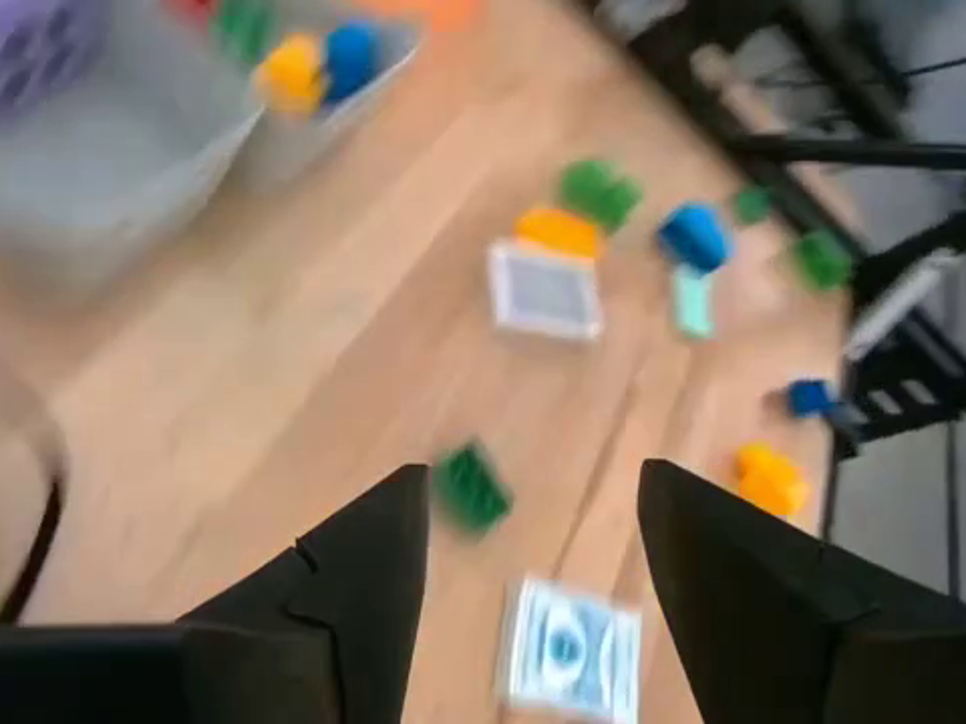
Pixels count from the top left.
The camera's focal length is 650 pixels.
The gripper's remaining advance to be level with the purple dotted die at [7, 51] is 232 millimeters.
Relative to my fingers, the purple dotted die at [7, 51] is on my left.
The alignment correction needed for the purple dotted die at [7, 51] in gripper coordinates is 225 millimeters left and 92 millimeters up.
